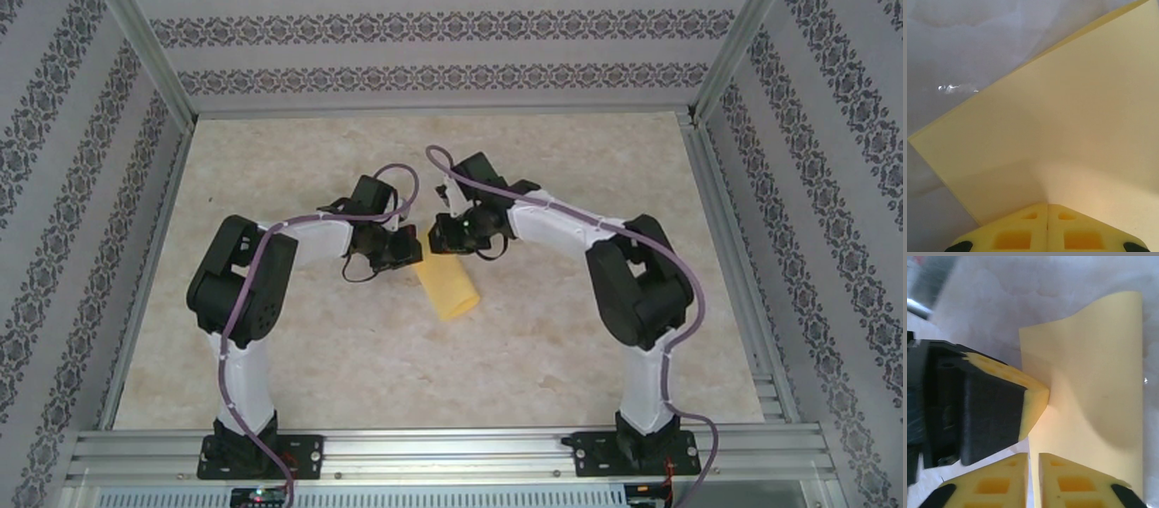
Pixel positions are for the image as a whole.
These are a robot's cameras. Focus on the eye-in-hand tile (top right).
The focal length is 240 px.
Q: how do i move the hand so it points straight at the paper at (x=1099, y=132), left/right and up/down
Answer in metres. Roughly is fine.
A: The move is 0.02 m right and 0.03 m up.
